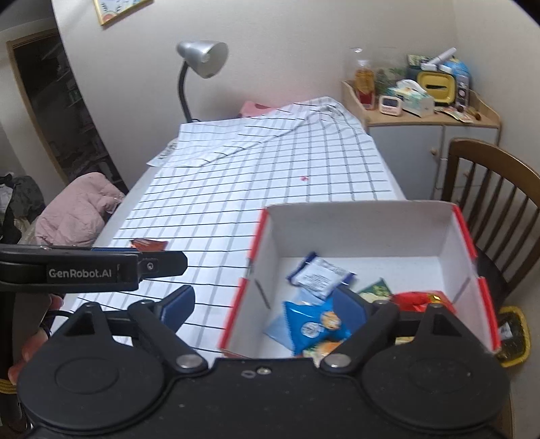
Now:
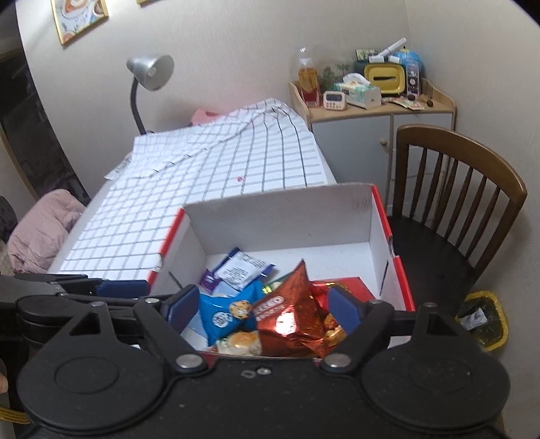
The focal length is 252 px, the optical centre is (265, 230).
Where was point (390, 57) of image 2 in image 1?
[442, 66]
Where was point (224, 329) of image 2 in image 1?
[313, 340]
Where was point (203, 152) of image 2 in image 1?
[257, 145]
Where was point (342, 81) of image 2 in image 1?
[396, 86]
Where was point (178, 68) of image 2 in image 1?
[228, 57]
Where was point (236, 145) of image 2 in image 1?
[293, 141]
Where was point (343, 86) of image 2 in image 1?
[397, 91]
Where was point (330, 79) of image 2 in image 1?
[383, 82]
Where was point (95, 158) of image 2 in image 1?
[133, 142]
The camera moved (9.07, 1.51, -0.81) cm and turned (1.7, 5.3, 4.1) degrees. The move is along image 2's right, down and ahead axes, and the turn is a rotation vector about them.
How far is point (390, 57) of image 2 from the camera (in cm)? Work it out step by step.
Same point in image 1: (442, 66)
Lens distortion: too large to triangulate
Depth: about 73.5 cm
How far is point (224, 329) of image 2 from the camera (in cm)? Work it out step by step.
Same point in image 1: (313, 340)
Lens distortion: too large to triangulate
Depth: about 28.5 cm
